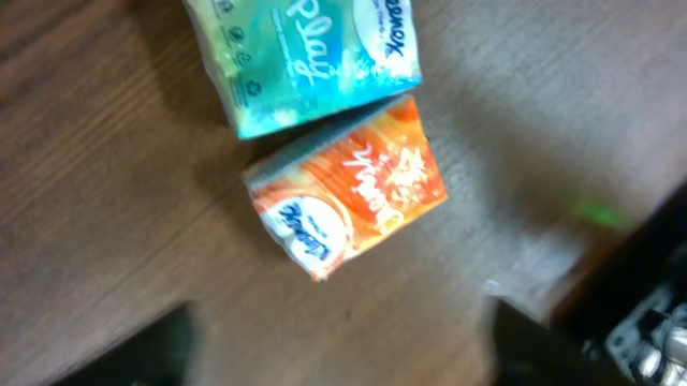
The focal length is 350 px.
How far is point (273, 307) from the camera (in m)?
0.173
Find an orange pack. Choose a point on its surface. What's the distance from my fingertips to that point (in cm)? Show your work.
Where the fingertips would meet: pixel (341, 317), depth ~ 9.5 cm
Orange pack: pixel (349, 183), depth ~ 13.6 cm
Ahead = object depth - fingertip depth = 13.6 - 9.5 = 4.1 cm
Right of the fingertips ~ 0.3 cm
Down from the fingertips ~ -3.8 cm
Total distance = sqrt(ahead**2 + right**2 + down**2) = sqrt(4.1**2 + 0.3**2 + (-3.8)**2) = 5.6 cm
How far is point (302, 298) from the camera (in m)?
0.178
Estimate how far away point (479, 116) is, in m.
0.183
